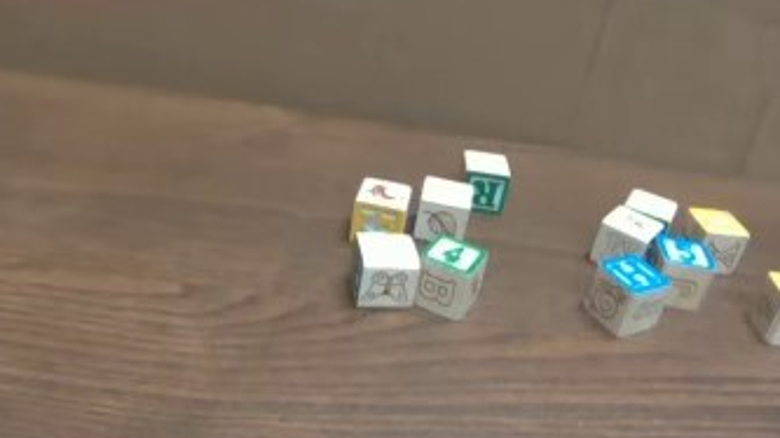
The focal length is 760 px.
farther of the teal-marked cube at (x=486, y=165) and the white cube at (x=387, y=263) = teal-marked cube
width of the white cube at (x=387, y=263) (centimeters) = 3
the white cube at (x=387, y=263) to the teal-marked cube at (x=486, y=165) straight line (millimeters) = 145
